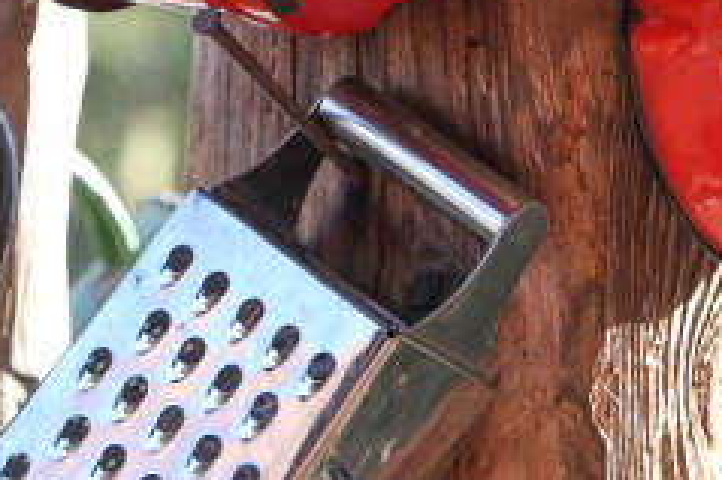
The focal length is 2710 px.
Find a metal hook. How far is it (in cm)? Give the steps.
Position in the image: (276, 95)
Endpoints: (197, 13), (364, 179)
Apparent span = √((364 - 197)² + (179 - 13)²) = 235 px
Physical span ≈ 6.2 cm
Depth = focal length · physical span / apparent span = 2710 · 6.2 / 235 = 71.5 cm
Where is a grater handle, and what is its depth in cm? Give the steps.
Position in the image: (418, 158)
Endpoints: (324, 95), (509, 218)
Apparent span = √((509 - 324)² + (218 - 95)²) = 222 px
Physical span ≈ 5.9 cm
Depth = focal length · physical span / apparent span = 2710 · 5.9 / 222 = 72.0 cm
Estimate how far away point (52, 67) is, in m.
0.89
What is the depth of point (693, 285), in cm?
74.4
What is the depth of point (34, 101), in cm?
88.2
